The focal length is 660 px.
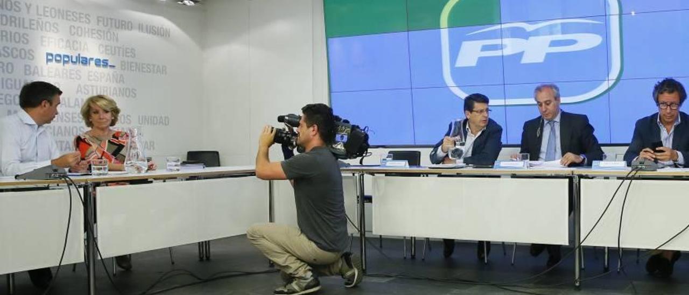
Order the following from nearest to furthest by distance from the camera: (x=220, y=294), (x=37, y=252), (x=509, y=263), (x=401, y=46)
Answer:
(x=37, y=252), (x=220, y=294), (x=509, y=263), (x=401, y=46)

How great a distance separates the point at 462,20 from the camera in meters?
6.43

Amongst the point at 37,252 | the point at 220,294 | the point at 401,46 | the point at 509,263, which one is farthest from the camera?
the point at 401,46

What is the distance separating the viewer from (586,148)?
5148 mm

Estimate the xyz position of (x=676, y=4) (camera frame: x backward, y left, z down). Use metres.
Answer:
(-5.53, -2.79, -1.20)

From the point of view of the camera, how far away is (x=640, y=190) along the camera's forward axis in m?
3.85

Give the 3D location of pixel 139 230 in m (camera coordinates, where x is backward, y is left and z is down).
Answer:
(-4.07, 1.27, 0.51)

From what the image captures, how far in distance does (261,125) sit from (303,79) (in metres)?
0.79

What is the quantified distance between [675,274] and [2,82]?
5.57m

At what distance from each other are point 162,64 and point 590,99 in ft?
15.0

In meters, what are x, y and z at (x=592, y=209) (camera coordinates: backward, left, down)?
(-3.98, -1.50, 0.38)

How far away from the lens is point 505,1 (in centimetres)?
621

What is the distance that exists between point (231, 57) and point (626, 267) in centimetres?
495

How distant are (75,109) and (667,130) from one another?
5.25 meters

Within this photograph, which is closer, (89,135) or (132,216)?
(132,216)

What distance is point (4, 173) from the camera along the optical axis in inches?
177

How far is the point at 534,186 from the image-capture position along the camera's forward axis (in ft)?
13.6

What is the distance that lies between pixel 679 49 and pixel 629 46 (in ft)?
1.28

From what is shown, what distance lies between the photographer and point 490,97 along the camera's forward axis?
249 inches

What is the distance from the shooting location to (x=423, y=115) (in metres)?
6.71

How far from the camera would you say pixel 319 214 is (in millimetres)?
4086

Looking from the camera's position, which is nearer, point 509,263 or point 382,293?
point 382,293
